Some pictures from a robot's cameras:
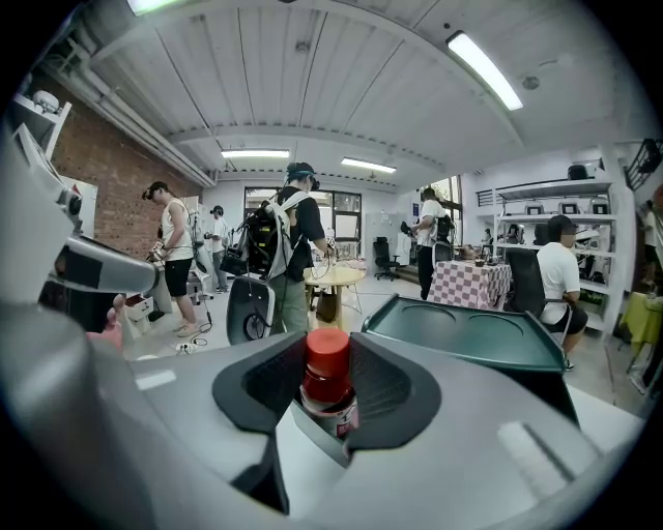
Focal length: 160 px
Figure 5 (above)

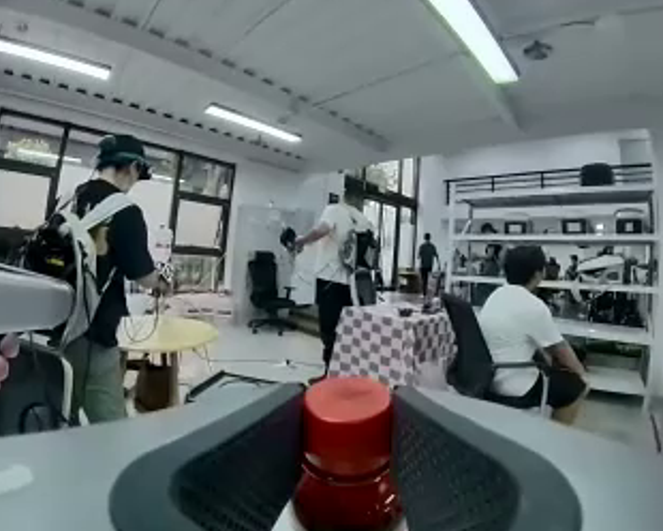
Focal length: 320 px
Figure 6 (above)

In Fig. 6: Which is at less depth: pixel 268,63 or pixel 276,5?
Pixel 276,5.
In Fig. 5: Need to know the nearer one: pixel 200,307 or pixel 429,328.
Pixel 429,328.
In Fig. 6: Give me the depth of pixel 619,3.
~1.22 meters.
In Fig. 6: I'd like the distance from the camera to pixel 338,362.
~2.39 meters.
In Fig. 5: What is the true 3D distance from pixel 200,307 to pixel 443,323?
~2.97 meters.
